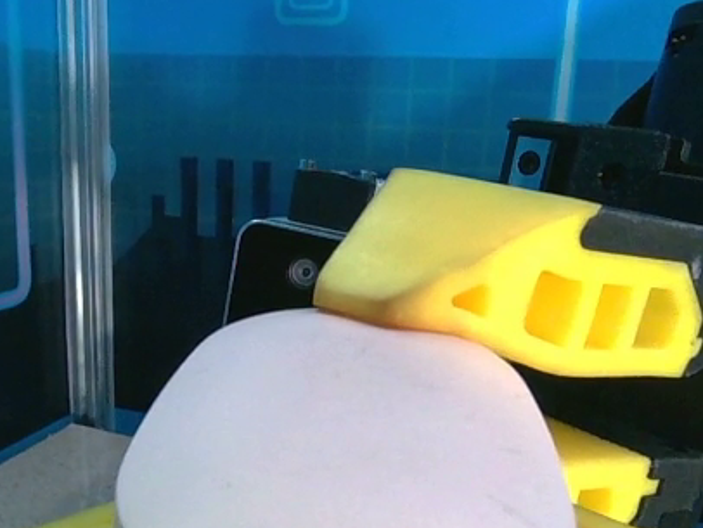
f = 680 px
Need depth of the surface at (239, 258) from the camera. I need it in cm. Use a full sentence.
The depth of the surface at (239, 258) is 19.1 cm.
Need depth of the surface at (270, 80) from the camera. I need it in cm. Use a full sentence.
The depth of the surface at (270, 80) is 68.9 cm.
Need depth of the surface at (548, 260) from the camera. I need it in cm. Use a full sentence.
The depth of the surface at (548, 260) is 9.1 cm.
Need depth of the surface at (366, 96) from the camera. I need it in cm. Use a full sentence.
The depth of the surface at (366, 96) is 66.4 cm.
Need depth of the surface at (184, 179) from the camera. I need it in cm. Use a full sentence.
The depth of the surface at (184, 179) is 73.6 cm.
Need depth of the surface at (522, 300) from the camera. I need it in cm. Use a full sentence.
The depth of the surface at (522, 300) is 9.0 cm.
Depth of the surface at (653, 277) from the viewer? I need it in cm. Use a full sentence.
Along the camera's viewing axis, the surface at (653, 277) is 10.2 cm out.
